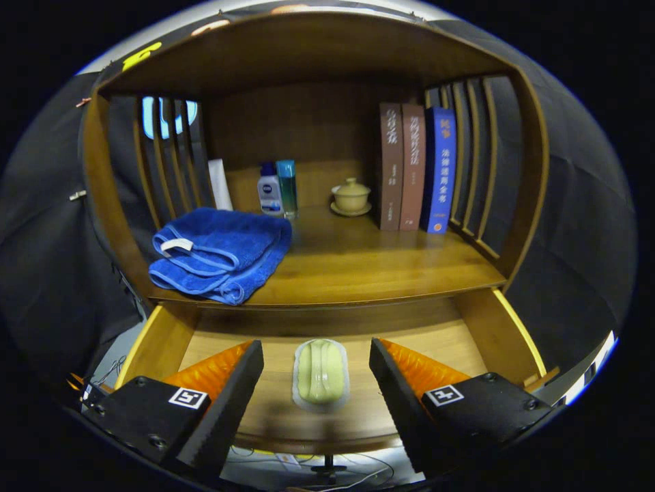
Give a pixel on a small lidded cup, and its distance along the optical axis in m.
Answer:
(351, 196), 0.431 m

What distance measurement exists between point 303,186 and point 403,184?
0.251m

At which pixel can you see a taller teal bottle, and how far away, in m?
(286, 186), 0.437 m

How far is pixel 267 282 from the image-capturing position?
0.919ft

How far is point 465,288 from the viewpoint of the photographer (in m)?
0.245

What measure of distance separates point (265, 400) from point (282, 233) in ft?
0.938

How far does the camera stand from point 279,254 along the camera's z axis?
32.3cm

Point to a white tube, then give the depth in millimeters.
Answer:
(220, 185), 421 millimeters

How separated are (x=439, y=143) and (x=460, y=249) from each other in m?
0.205

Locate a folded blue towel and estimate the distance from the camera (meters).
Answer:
(220,253), 0.251 meters

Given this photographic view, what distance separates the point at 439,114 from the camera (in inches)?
10.59

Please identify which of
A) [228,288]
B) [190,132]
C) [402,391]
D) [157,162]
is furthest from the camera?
[190,132]

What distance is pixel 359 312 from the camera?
36.5cm

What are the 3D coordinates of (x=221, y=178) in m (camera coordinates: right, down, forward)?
(-0.221, -0.165, 0.414)

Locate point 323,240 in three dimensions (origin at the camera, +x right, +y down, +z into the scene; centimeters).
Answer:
(-0.7, -1.1, 38.2)

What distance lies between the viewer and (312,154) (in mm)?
475

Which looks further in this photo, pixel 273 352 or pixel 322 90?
pixel 322 90

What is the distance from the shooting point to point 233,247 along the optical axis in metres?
0.262

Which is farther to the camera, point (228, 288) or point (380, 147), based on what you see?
point (380, 147)

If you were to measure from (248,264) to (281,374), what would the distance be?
188 mm

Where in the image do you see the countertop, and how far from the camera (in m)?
[366,263], 0.313 m

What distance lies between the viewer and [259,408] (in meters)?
0.209
